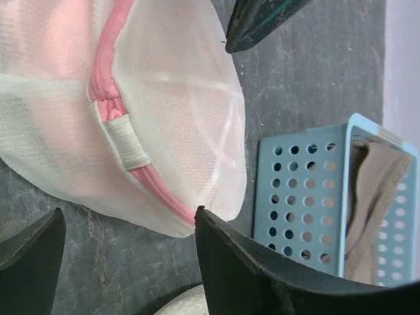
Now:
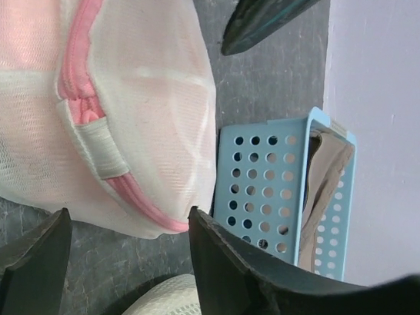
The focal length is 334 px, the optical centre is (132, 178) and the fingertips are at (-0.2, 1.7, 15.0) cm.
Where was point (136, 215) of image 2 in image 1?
[163, 209]
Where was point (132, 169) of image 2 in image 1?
[153, 161]
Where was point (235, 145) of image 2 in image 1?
[274, 156]
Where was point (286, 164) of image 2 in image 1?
[327, 171]
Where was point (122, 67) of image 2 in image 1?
[144, 72]
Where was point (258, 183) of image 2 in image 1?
[298, 192]
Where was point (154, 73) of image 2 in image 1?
[174, 77]
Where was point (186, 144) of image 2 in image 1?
[208, 143]
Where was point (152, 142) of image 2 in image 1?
[173, 138]
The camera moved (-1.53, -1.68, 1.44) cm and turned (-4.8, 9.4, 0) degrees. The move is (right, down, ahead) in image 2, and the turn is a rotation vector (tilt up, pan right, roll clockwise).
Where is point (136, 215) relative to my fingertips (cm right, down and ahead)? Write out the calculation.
Match in image 1: (163, 209)
Lens distortion: small
Corrected for the turn = (163, 209) rotated by (4.8, -9.4, 0) degrees = (108, 181)
Disparity in y = 181 - 215 = -34 px
Pixels from centre = 181 - 178 = 3 px
Depth = (focal length * move down - pixels from centre * move ahead) / disparity = (334 * (-1.68) - 3 * 1.44) / (-34) = (-561.12 - 4.32) / (-34) = -565.44 / (-34) = 16.6 cm
Right of the camera = (x - centre x) * depth / focal length = (136 - 132) * 16.6 / 334 = 0.2 cm
Down from the camera = (y - centre y) * depth / focal length = (215 - 178) * 16.6 / 334 = 1.8 cm
From the fingertips = (right, down, depth) - fingertips = (0.2, 1.8, 16.6) - (-0.2, 1.7, 15.0) = (0.4, 0.1, 1.6) cm
Would the fingertips close on that exact spot? maybe
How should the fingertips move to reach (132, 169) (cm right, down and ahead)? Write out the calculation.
Match in image 1: (153, 161)
Lens distortion: small
Corrected for the turn = (153, 161) rotated by (4.8, -9.4, 0) degrees = (98, 133)
Disparity in y = 133 - 169 = -36 px
Pixels from centre = 133 - 178 = -45 px
Depth = (focal length * move down - pixels from centre * move ahead) / disparity = (334 * (-1.68) - (-45) * 1.44) / (-36) = (-561.12 - (-64.8)) / (-36) = -496.32 / (-36) = 13.8 cm
Right of the camera = (x - centre x) * depth / focal length = (132 - 132) * 13.8 / 334 = 0.0 cm
Down from the camera = (y - centre y) * depth / focal length = (169 - 178) * 13.8 / 334 = -0.4 cm
From the fingertips = (right, down, depth) - fingertips = (0.0, -0.4, 13.8) - (-0.2, 1.7, 15.0) = (0.2, -2.1, -1.2) cm
Would the fingertips close on that exact spot? no
